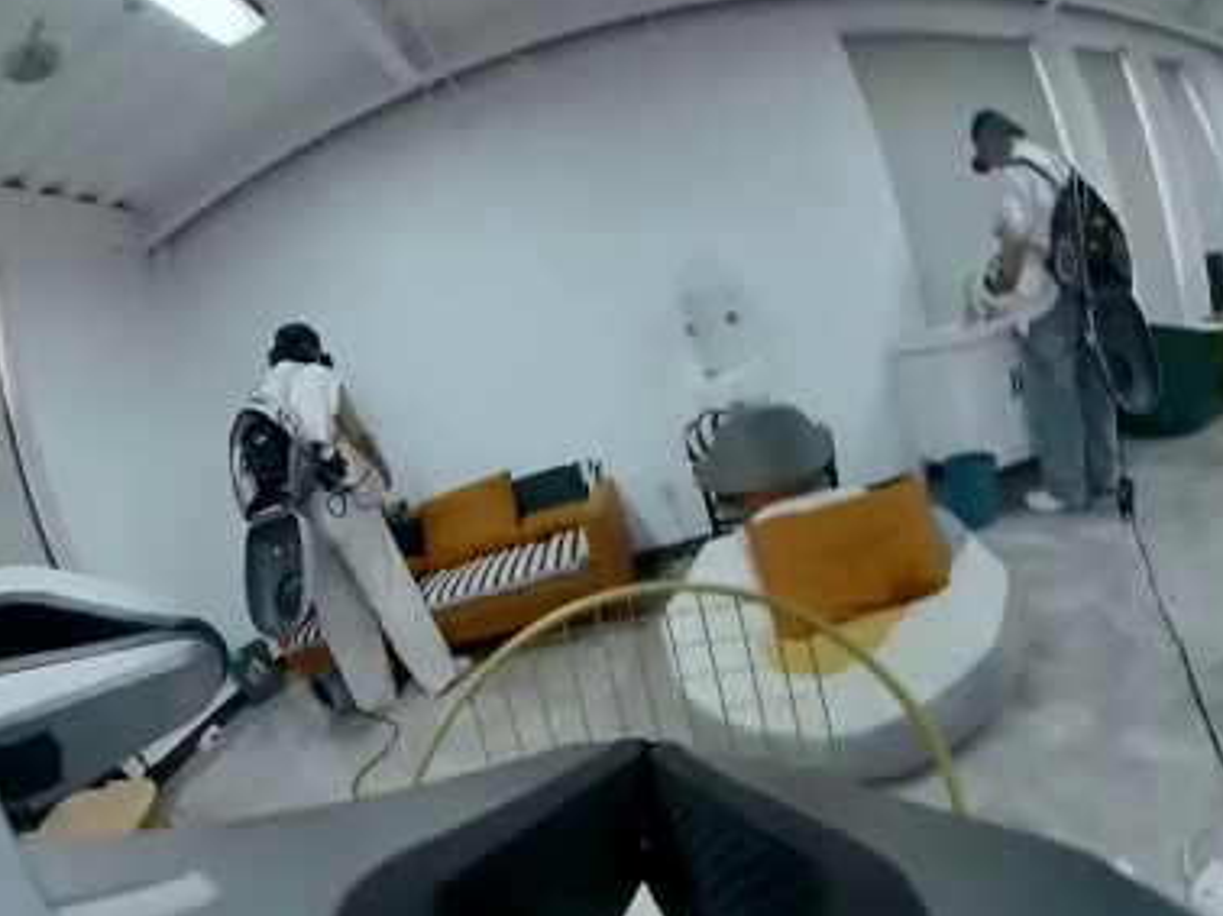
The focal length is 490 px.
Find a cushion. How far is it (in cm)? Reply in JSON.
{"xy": [859, 555], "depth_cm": 132.7}
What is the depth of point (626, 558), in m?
2.31
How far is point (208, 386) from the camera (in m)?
2.33
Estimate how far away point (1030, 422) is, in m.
1.95
